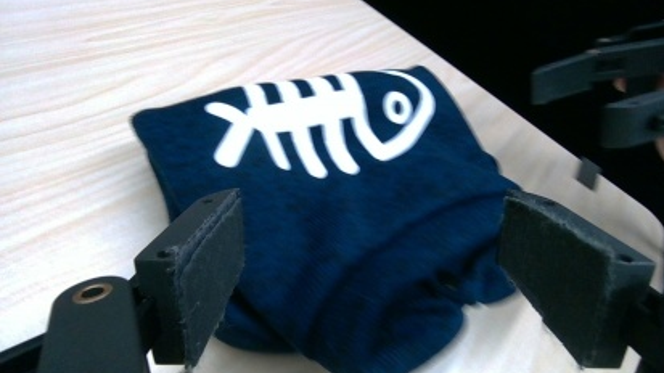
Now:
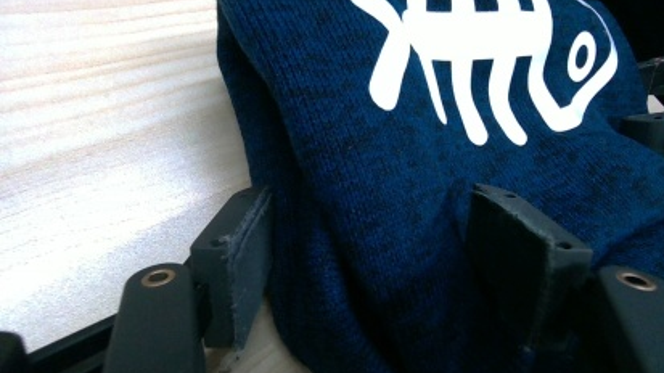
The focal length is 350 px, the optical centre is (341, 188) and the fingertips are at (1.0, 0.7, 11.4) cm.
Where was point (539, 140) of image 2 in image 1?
[368, 168]
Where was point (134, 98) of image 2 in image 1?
[95, 190]
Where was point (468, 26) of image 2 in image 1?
[296, 108]
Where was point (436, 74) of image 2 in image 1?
[280, 141]
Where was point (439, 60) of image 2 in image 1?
[281, 132]
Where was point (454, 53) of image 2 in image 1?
[290, 126]
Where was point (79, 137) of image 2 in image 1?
[61, 219]
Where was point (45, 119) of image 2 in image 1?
[39, 212]
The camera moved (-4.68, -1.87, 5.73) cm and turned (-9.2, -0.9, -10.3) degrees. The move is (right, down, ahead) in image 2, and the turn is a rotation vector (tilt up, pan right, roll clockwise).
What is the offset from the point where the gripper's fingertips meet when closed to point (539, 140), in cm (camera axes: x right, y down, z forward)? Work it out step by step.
In image 1: (368, 168)
Lens distortion: small
Without the rotation = (368, 168) rotated by (9.2, 0.9, 10.3) degrees = (382, 117)
Shift in x = 382 - 539 = -157 px
Pixels from centre = 382 - 341 = 41 px
Depth = (focal length * move right - pixels from centre * move ahead) / shift = (350 * (-4.68) - 41 * 5.73) / (-157) = (-1638 - 234.93) / (-157) = -1872.93 / (-157) = 11.9 cm
Right of the camera = (x - centre x) * depth / focal length = (539 - 341) * 11.9 / 350 = 6.7 cm
Down from the camera = (y - centre y) * depth / focal length = (140 - 188) * 11.9 / 350 = -1.6 cm
From the fingertips = (right, down, depth) - fingertips = (6.7, -1.6, 11.9) - (1.0, 0.7, 11.4) = (5.7, -2.3, 0.5) cm
Would the fingertips close on that exact spot? no
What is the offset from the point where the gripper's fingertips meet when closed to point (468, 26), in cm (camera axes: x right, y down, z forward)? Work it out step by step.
In image 1: (296, 108)
Lens distortion: small
Without the rotation = (296, 108) rotated by (9.2, 0.9, 10.3) degrees = (320, 40)
Shift in x = 320 - 468 = -148 px
Pixels from centre = 320 - 341 = -21 px
Depth = (focal length * move right - pixels from centre * move ahead) / shift = (350 * (-4.68) - (-21) * 5.73) / (-148) = (-1638 - (-120.33)) / (-148) = -1517.67 / (-148) = 10.3 cm
Right of the camera = (x - centre x) * depth / focal length = (468 - 341) * 10.3 / 350 = 3.7 cm
Down from the camera = (y - centre y) * depth / focal length = (26 - 188) * 10.3 / 350 = -4.8 cm
From the fingertips = (right, down, depth) - fingertips = (3.7, -4.8, 10.3) - (1.0, 0.7, 11.4) = (2.7, -5.5, -1.1) cm
Would the fingertips close on that exact spot? no
